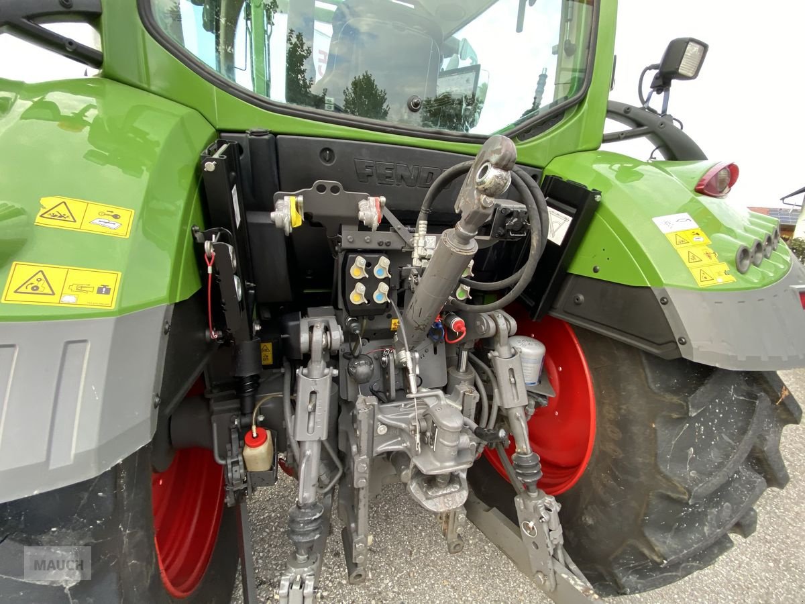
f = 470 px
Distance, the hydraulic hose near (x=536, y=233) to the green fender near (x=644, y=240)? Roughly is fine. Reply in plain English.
That's roughly 311 millimetres.

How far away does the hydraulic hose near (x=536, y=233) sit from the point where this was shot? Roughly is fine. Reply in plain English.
1055 millimetres.

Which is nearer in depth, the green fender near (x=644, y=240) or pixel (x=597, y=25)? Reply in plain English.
The green fender near (x=644, y=240), it seems.

